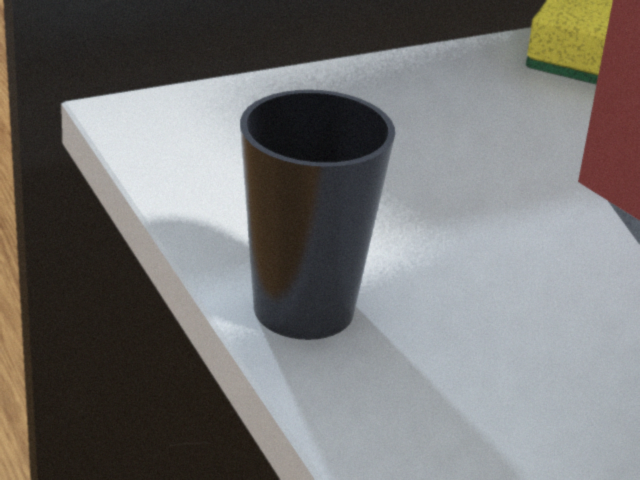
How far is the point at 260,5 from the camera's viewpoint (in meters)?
0.92

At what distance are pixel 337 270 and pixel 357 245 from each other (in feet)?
0.05

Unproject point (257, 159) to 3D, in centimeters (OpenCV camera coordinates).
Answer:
(-2.6, -3.3, 60.6)

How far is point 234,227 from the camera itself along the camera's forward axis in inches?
28.64

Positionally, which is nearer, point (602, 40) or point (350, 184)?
point (350, 184)

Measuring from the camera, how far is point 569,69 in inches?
34.87

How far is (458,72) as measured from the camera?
34.86 inches

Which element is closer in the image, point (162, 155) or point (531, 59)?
point (162, 155)

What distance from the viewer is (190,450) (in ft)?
3.60

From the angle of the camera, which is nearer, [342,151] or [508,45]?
[342,151]

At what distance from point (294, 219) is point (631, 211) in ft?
0.53

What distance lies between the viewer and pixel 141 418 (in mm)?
1058

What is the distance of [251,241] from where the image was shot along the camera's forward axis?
64.2cm

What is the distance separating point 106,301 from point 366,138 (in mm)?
389

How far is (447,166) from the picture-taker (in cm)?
79.1

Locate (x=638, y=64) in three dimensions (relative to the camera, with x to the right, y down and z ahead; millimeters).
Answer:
(104, -57, 477)

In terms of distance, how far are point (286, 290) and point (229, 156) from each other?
16.4 centimetres

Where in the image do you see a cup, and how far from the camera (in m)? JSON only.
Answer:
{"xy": [311, 205], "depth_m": 0.607}
